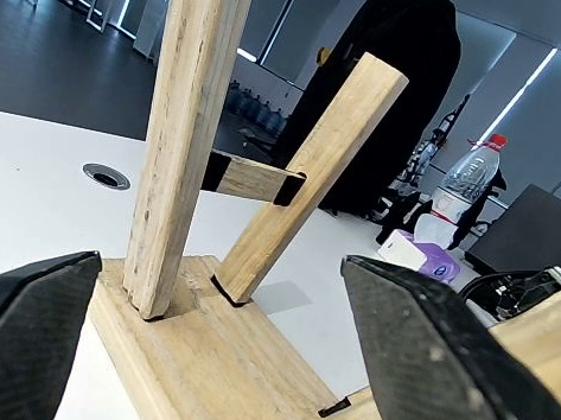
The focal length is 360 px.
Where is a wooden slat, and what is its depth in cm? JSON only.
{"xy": [374, 86], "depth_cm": 26.8}
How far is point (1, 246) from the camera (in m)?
0.270
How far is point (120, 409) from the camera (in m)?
0.213
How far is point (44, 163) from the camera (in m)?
0.394
